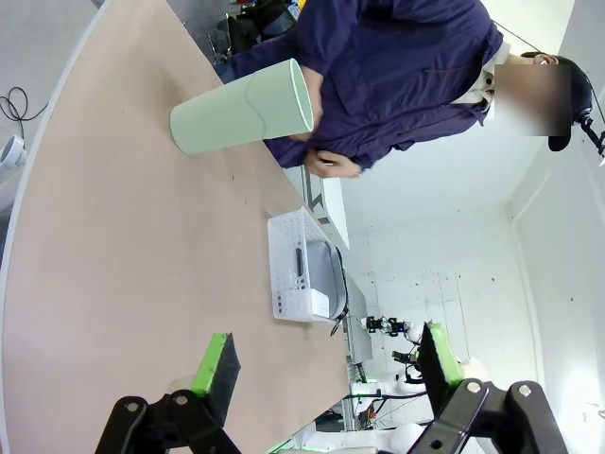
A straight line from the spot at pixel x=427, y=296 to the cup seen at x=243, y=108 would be 3368 mm long.
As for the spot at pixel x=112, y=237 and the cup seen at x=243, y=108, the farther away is the cup seen at x=243, y=108.
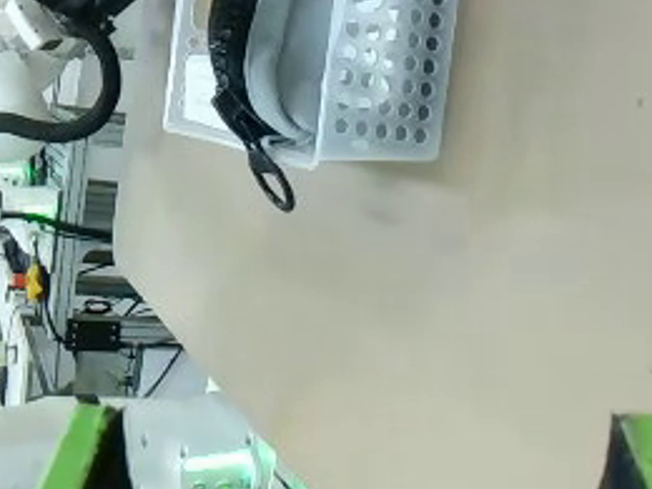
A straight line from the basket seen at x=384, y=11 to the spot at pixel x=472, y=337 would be 165 mm long.
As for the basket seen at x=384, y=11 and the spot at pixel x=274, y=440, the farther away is the spot at pixel x=274, y=440.
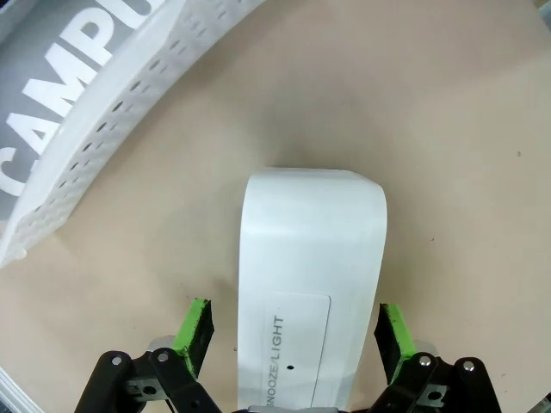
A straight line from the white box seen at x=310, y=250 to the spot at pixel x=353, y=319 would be 30 mm long.
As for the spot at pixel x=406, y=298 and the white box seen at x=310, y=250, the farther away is the spot at pixel x=406, y=298.
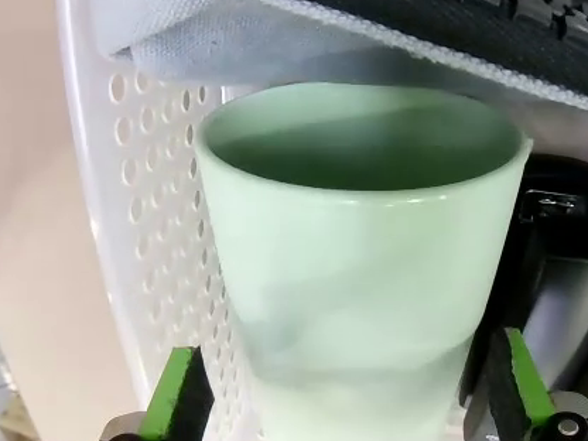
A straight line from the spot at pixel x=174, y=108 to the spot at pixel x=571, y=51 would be 132 mm long.
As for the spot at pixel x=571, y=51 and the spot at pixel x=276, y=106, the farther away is the spot at pixel x=276, y=106.
